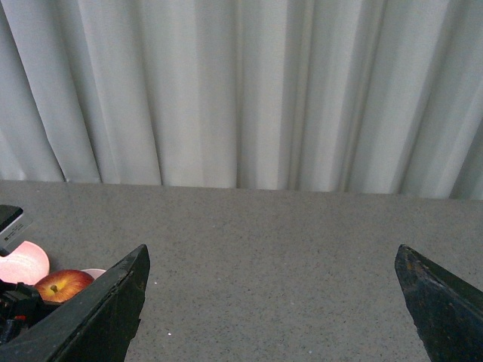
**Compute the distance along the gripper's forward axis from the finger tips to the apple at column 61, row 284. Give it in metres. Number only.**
0.159

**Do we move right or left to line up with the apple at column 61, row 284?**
left

